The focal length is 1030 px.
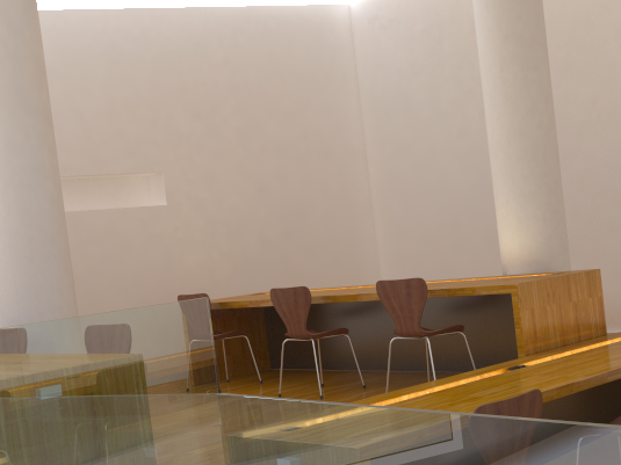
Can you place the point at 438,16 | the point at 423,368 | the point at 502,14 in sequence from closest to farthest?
1. the point at 502,14
2. the point at 423,368
3. the point at 438,16

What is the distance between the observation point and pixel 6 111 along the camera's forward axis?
5.49m

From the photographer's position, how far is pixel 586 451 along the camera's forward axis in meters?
2.52

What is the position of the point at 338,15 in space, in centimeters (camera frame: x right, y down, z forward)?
(26, -199, 962)

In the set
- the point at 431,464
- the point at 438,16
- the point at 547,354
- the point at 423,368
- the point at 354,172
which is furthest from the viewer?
the point at 354,172

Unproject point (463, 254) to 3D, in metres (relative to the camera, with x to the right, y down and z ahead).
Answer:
(1.33, 0.19, 8.88)

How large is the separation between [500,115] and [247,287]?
3.19 metres

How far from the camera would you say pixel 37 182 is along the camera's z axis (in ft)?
18.1

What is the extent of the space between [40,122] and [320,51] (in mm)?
4285

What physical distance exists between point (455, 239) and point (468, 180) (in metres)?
0.54

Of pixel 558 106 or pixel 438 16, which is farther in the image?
pixel 438 16

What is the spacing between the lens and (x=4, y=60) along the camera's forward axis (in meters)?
5.49

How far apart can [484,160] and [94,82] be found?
3188 millimetres

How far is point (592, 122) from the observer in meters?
7.78

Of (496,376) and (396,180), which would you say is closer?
(496,376)

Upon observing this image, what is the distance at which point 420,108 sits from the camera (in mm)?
9133

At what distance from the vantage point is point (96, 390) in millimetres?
3636

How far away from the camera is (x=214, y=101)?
864 centimetres

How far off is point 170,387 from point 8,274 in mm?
1964

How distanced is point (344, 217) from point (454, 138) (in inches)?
51.0

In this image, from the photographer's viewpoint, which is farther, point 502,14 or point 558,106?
point 558,106

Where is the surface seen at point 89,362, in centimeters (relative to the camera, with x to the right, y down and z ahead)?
(-76, 45, 363)

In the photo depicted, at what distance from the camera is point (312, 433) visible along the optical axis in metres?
3.49
